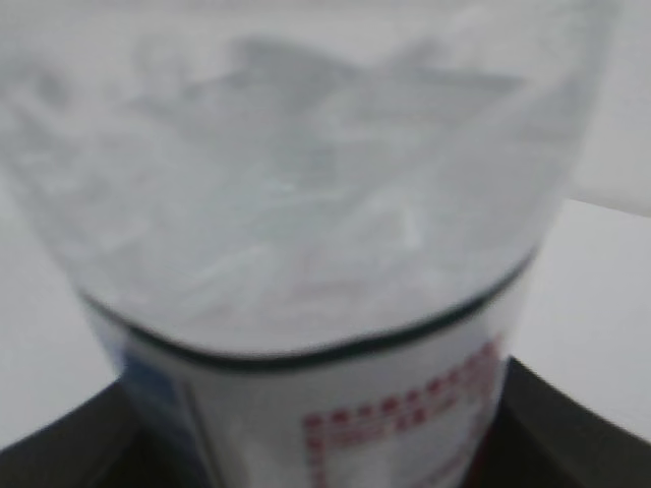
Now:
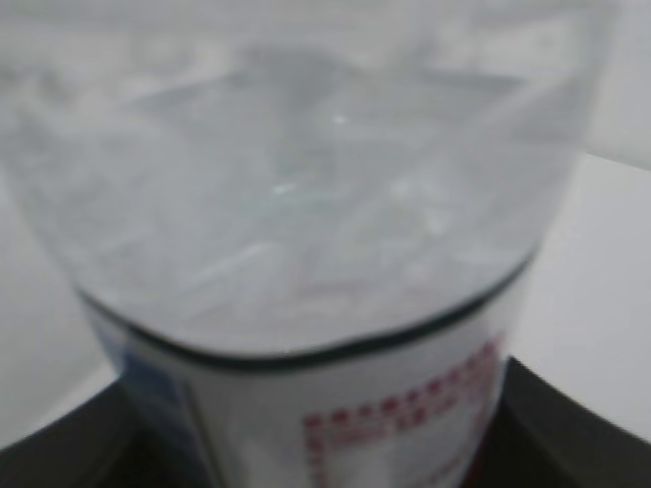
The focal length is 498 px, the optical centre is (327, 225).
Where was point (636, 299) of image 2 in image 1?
[541, 322]
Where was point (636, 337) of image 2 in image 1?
[542, 361]
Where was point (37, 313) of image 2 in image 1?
out of view
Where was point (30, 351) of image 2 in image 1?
out of view
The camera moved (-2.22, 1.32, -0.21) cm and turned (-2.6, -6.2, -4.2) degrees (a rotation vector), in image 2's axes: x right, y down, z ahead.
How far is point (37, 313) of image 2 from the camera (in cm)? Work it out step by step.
In image 1: out of view, so can't triangulate
Depth ≈ 27.2 cm
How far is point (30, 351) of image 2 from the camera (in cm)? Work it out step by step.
In image 1: out of view, so can't triangulate
Depth ≈ 25.3 cm
